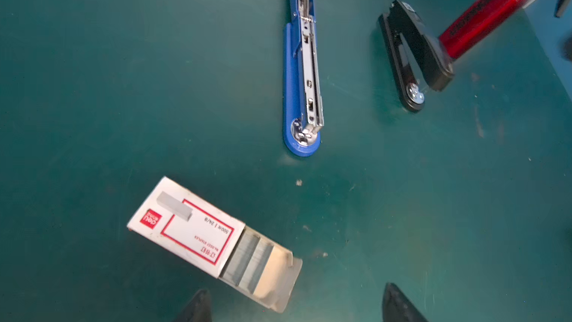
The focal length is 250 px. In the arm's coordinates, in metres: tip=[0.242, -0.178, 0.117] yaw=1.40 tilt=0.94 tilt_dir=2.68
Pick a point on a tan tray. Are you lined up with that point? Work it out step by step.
Tan tray: at (271, 274)
Going straight down, the gripper lands at: (241, 281)
Error right in the image ≈ 0.022 m
Error up in the image ≈ 0.004 m
Image right, in the arm's axes = (cos(yaw), sin(yaw)) = (cos(1.40), sin(1.40)) = (0.170, 0.985)
Image up, in the arm's axes = (-sin(yaw), cos(yaw)) = (-0.985, 0.170)
Move = error right × image right + error up × image up = 0.022 × (0.170, 0.985) + 0.004 × (-0.985, 0.170) = (0.000, 0.022) m
New position = tip + move = (0.242, -0.178) + (0.000, 0.022) = (0.242, -0.156) m
Length of the move = √(0.000² + 0.022²) = 0.022 m
Lined up (within 0.02 m)? 0.022 ≥ 0.02, so no
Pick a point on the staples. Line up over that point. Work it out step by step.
Staples: at (190, 231)
Going straight down, the gripper lands at: (241, 281)
Error right in the image ≈ -0.039 m
Error up in the image ≈ 0.030 m
Image right, in the arm's axes = (cos(yaw), sin(yaw)) = (cos(1.40), sin(1.40)) = (0.170, 0.985)
Image up, in the arm's axes = (-sin(yaw), cos(yaw)) = (-0.985, 0.170)
Move = error right × image right + error up × image up = -0.039 × (0.170, 0.985) + 0.030 × (-0.985, 0.170) = (-0.036, -0.033) m
New position = tip + move = (0.242, -0.178) + (-0.036, -0.033) = (0.206, -0.211) m
Length of the move = √((-0.036)² + (-0.033)²) = 0.049 m
Already lined up (within 0.02 m)? 0.049 ≥ 0.02, so no
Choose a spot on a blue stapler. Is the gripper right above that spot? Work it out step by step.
Blue stapler: at (302, 60)
Going straight down, the gripper lands at: (241, 281)
Error right in the image ≈ 0.040 m
Error up in the image ≈ 0.178 m
Image right, in the arm's axes = (cos(yaw), sin(yaw)) = (cos(1.40), sin(1.40)) = (0.170, 0.985)
Image up, in the arm's axes = (-sin(yaw), cos(yaw)) = (-0.985, 0.170)
Move = error right × image right + error up × image up = 0.040 × (0.170, 0.985) + 0.178 × (-0.985, 0.170) = (-0.169, 0.070) m
New position = tip + move = (0.242, -0.178) + (-0.169, 0.070) = (0.073, -0.108) m
Length of the move = √((-0.169)² + 0.070²) = 0.183 m
Lined up (within 0.02 m)? 0.183 ≥ 0.02, so no
